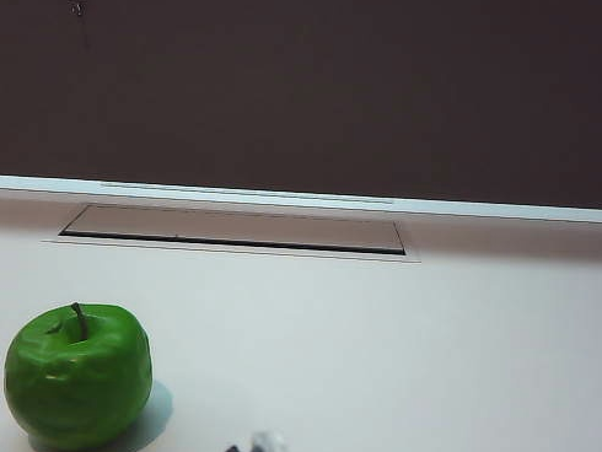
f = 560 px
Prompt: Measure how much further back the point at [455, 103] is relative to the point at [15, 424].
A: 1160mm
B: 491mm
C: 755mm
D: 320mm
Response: D: 320mm

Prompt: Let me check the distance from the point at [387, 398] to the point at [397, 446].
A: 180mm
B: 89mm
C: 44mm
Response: C: 44mm

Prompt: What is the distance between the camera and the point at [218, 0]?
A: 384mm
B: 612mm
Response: B: 612mm

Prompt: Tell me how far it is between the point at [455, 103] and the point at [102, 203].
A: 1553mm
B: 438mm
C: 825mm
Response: B: 438mm

